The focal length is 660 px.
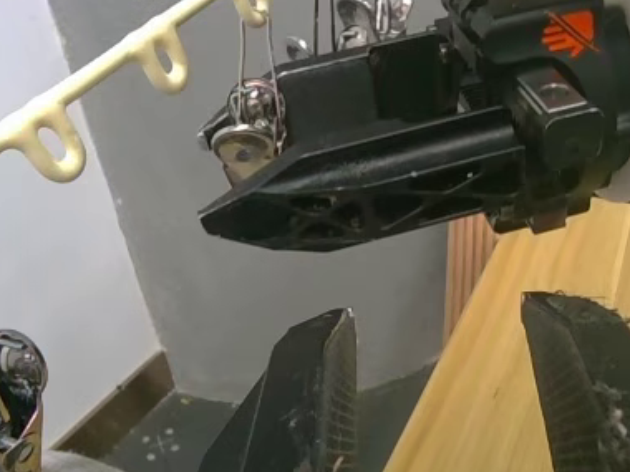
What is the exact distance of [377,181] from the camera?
0.14m

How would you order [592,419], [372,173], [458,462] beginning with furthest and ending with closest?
[458,462] → [372,173] → [592,419]

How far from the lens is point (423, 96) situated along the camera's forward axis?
0.17 meters

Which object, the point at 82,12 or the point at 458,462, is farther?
the point at 82,12

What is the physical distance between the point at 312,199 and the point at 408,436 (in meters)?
0.27

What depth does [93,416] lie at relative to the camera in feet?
3.56

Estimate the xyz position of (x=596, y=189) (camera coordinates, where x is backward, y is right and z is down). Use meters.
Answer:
(-0.155, 0.070, -0.012)

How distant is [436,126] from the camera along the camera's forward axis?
140mm

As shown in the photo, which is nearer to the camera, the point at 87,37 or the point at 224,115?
the point at 224,115

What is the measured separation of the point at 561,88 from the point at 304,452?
0.10 meters

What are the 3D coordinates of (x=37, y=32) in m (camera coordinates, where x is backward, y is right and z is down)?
(-0.925, -0.358, -0.265)

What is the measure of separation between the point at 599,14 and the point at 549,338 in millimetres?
89

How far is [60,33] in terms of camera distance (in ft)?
3.01

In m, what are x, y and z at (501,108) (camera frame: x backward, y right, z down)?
(-0.142, 0.041, -0.028)

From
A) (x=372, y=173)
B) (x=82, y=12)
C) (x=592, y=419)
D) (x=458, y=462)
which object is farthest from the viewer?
(x=82, y=12)

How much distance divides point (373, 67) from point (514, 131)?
0.05 metres

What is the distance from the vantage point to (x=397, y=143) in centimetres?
13.9

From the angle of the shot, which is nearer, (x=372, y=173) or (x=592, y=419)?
(x=592, y=419)

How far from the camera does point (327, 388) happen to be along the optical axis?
0.260ft

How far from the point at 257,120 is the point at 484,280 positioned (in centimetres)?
35.5

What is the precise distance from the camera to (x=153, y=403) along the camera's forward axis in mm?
1180

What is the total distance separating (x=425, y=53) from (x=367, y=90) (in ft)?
0.06

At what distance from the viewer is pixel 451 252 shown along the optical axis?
571 millimetres
